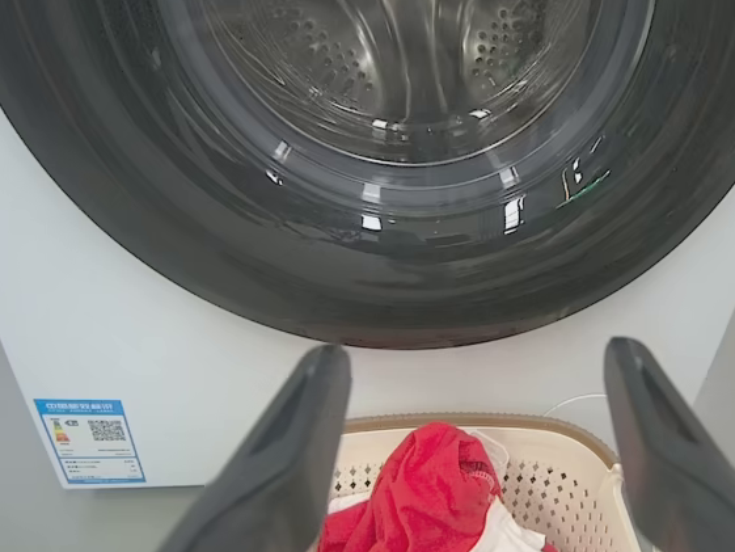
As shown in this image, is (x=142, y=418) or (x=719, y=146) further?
(x=142, y=418)

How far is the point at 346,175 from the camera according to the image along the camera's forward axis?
490mm

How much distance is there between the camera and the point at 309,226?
0.485 metres

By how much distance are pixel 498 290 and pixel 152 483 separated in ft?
1.239

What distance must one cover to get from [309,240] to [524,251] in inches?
6.34

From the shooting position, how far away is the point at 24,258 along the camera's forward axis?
50.1 centimetres

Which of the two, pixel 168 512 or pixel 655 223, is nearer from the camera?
pixel 655 223

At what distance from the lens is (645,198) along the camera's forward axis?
17.53 inches

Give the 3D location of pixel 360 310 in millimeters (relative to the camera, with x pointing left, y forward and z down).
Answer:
(3, 500, 26)

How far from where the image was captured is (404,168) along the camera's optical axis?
1.602 ft

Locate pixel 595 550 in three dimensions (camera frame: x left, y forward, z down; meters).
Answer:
(-0.195, 0.514, 0.238)

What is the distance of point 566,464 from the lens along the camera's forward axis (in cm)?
54.3

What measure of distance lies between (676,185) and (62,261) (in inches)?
17.69

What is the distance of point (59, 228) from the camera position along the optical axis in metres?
0.490

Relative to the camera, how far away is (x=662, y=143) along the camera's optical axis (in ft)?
1.424

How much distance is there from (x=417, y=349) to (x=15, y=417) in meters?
0.414

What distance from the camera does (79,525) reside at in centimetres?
59.4

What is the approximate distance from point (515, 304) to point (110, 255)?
298 mm

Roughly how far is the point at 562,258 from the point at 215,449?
35.4 centimetres

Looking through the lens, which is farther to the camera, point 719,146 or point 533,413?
point 533,413

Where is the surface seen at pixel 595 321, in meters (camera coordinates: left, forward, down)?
(-0.191, 0.507, 0.038)
